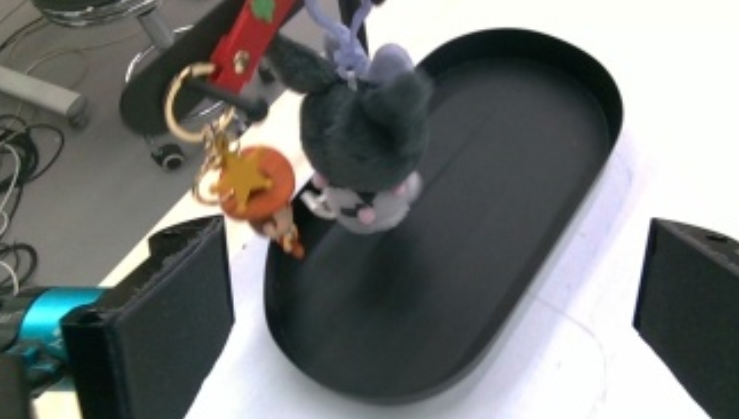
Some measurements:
The z-distance from the camera to the plush at pixel (362, 161) is 9.0 inches.
For the charm at pixel (248, 188) versus the tray at pixel (541, 113), the deeper object is the tray.
Between pixel (5, 69) and pixel (110, 236), the one lying at greater depth is pixel (5, 69).
From the tray at pixel (541, 113) to the charm at pixel (248, 188) it is 9.7 inches.
Measured point to point, pixel (504, 417) and pixel (110, 236) are 42.9 inches apart.
Pixel (115, 253) and pixel (83, 342) differ in depth, and the closer of them is pixel (83, 342).
Pixel (62, 95) appears at a camera distance of 51.2 inches.
When pixel (504, 417) and pixel (474, 211) are compared by distance to the camera, the closer is pixel (504, 417).
